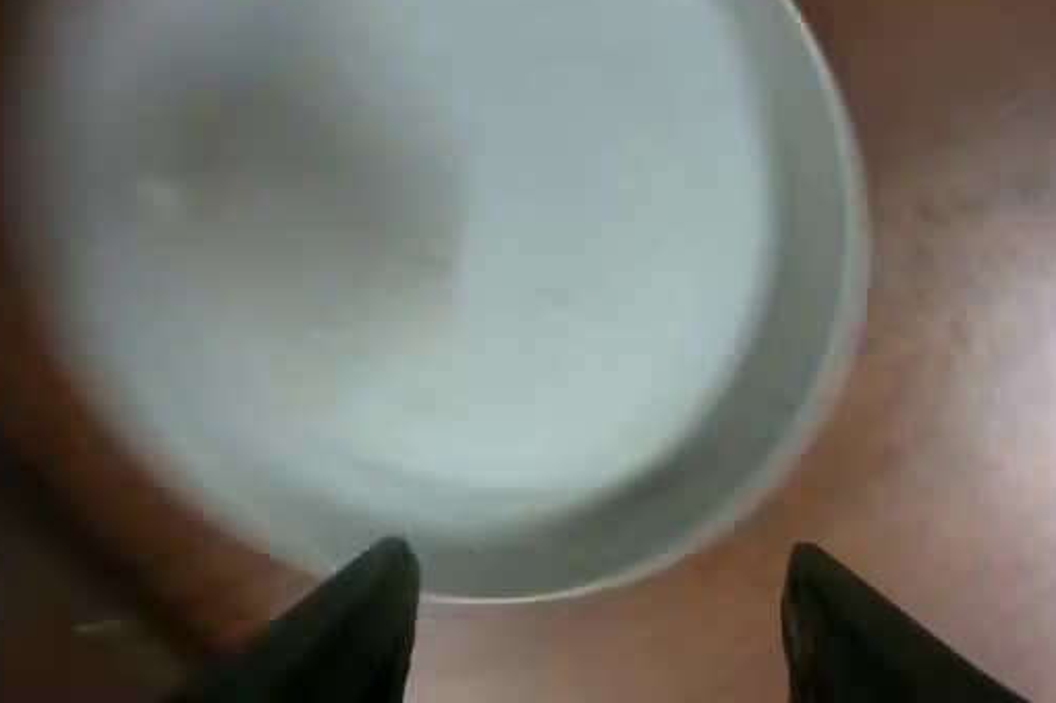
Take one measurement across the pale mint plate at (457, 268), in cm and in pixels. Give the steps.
Real size ≈ 23.0 cm
Edge pixels: (32, 279), (866, 279)
Size in pixels = 866 - 32 = 834 px
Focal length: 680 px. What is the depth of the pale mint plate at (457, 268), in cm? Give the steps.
Depth = focal length * real size / size in pixels = 680 * 23.0 / 834 = 18.8 cm
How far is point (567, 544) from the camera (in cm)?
19.8
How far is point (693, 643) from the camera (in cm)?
21.7
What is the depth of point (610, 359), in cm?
18.3
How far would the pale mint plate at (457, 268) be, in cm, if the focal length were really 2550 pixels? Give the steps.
Depth = focal length * real size / size in pixels = 2550 * 23.0 / 834 = 70.3 cm
